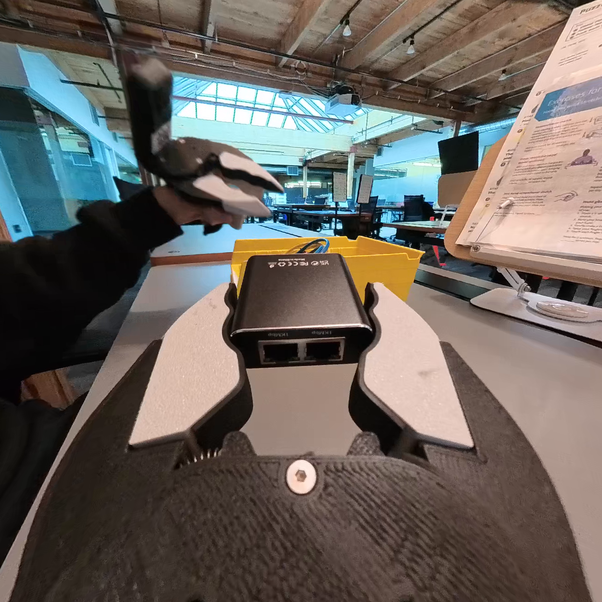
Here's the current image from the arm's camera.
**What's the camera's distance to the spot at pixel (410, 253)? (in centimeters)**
I'd estimate 42.8 cm.

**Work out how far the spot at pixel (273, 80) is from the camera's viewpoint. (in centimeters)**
Roughly 467.7 cm from the viewpoint.

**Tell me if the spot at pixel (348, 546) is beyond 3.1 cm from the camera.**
yes

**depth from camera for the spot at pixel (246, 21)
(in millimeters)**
Approximately 3825 mm.

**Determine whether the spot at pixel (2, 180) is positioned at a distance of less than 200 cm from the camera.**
no

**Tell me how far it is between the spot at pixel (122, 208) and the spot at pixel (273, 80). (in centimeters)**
About 588.5 cm, straight-line.

